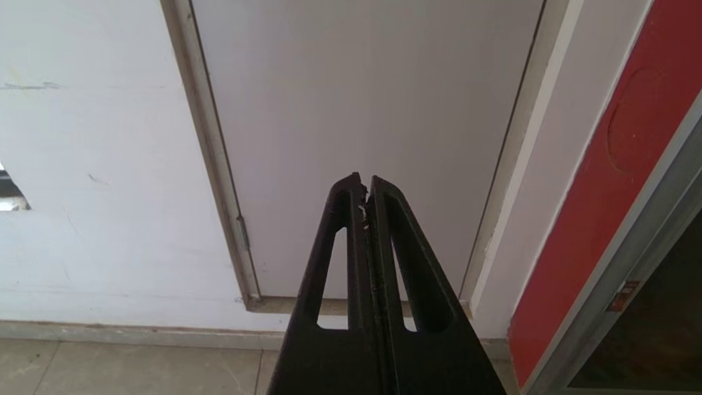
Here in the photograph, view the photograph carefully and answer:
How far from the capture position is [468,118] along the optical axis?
2.608ft

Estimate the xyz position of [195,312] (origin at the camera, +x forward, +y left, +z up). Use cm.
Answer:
(117.6, 39.9, -29.4)

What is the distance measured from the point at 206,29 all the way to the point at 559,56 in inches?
20.43

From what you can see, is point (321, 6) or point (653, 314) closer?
point (321, 6)

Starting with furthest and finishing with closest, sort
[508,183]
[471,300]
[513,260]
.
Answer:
[471,300] → [513,260] → [508,183]

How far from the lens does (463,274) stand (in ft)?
3.55

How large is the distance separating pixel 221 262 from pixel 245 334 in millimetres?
293

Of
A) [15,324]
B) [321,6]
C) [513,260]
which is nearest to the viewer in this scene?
[321,6]

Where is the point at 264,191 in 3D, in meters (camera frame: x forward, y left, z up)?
(0.922, 0.172, 0.011)

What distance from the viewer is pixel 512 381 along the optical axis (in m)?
1.19

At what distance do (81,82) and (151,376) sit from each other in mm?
820

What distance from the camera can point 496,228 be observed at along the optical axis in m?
0.96

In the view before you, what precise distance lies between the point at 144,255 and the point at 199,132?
1.283 ft

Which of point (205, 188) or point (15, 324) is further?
point (15, 324)

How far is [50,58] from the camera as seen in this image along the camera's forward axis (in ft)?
2.33

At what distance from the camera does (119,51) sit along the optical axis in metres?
0.70

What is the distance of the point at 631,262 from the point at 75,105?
911 mm

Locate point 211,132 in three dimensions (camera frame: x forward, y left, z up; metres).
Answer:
(0.827, 0.249, 0.117)

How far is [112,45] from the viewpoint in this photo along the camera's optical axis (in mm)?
694

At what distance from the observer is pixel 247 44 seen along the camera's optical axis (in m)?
0.72

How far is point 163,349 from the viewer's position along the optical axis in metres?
1.26

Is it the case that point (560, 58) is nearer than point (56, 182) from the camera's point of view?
Yes

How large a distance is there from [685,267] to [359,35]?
1.948ft
